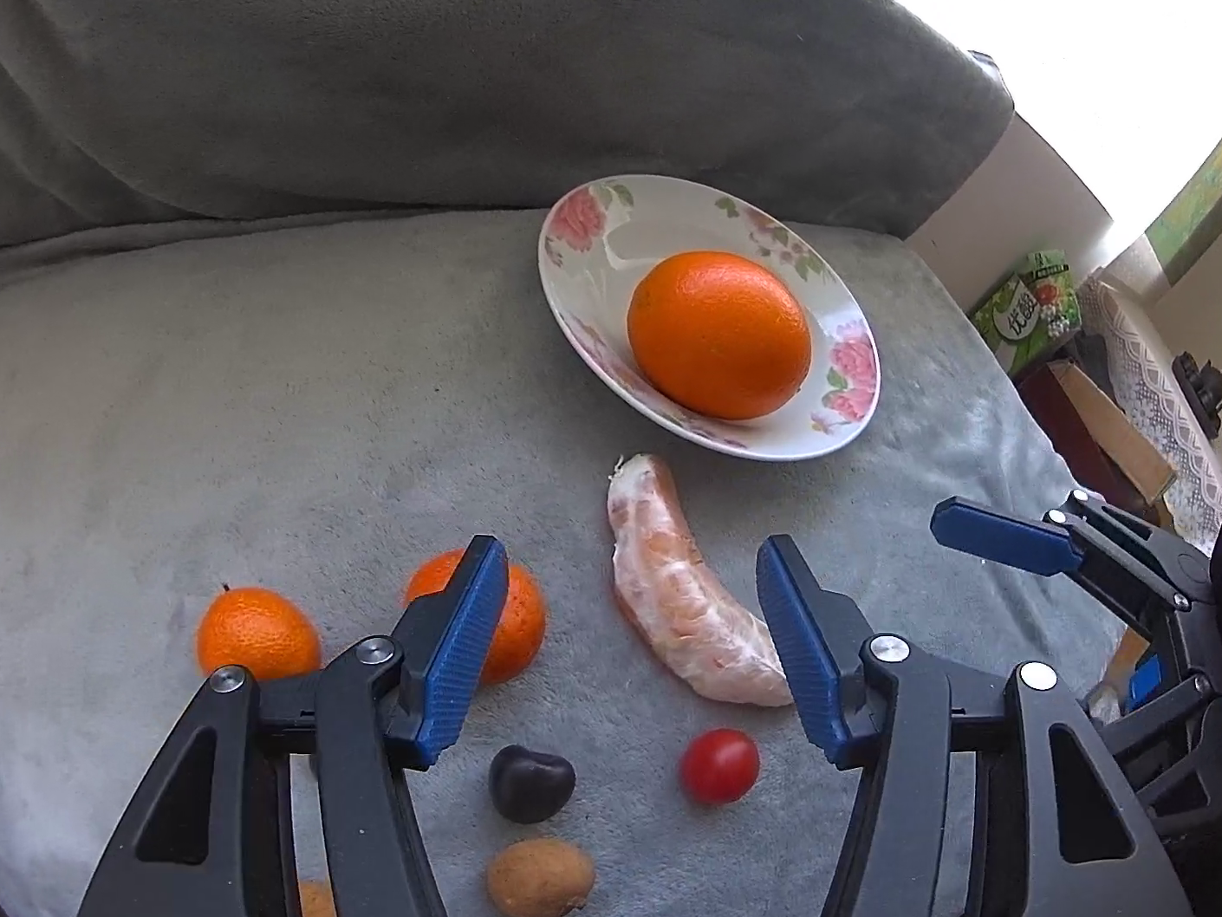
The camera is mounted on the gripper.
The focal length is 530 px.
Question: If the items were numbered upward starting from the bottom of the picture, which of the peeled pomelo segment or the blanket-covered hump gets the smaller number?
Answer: The peeled pomelo segment.

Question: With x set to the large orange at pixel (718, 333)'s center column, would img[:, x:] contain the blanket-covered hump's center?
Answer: No.

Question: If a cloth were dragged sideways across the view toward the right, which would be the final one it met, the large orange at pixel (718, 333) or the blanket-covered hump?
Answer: The large orange.

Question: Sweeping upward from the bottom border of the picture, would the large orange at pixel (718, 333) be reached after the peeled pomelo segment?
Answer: Yes.

